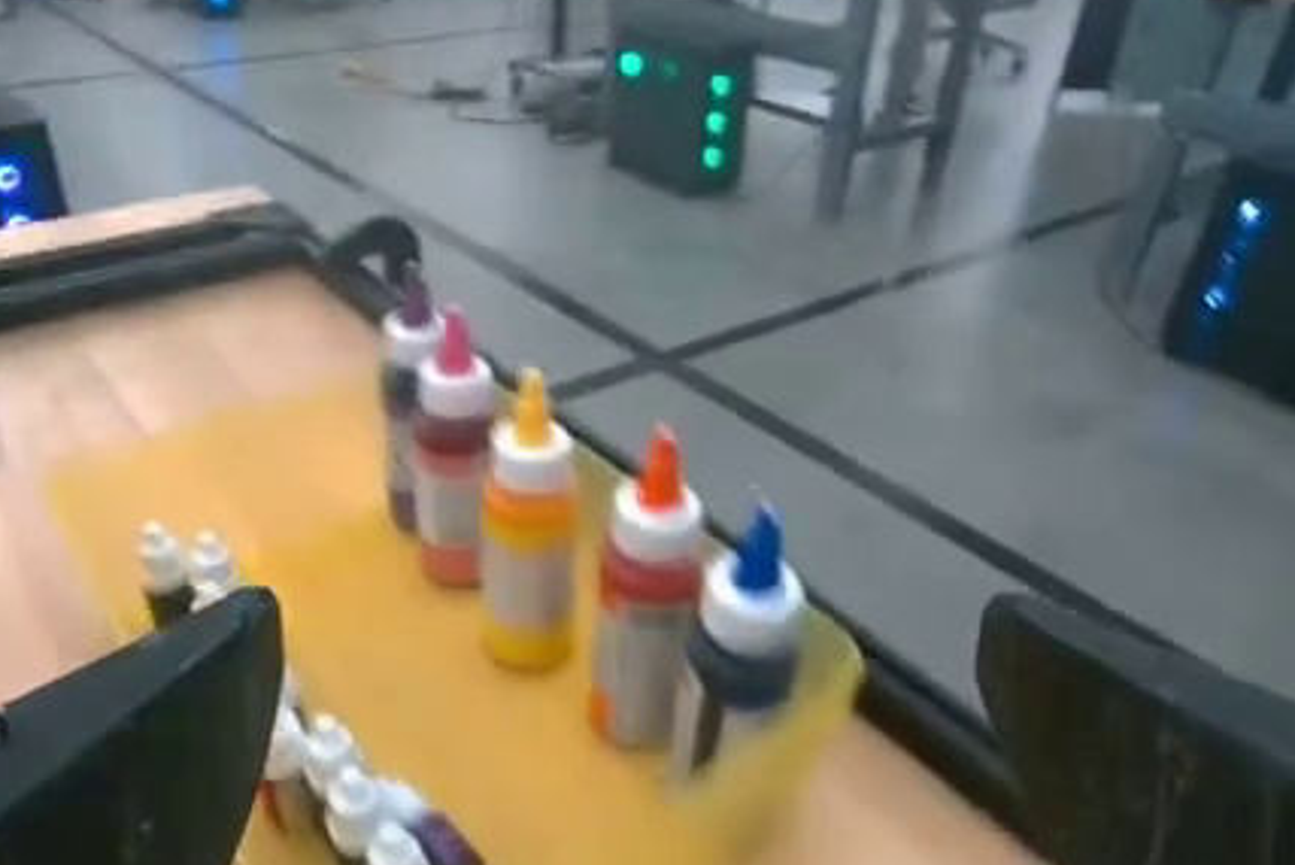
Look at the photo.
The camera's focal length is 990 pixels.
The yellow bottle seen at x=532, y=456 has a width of 3.3 centimeters.
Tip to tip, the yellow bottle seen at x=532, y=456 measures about 11.4 centimeters.
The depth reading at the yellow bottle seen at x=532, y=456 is 33.3 centimeters.
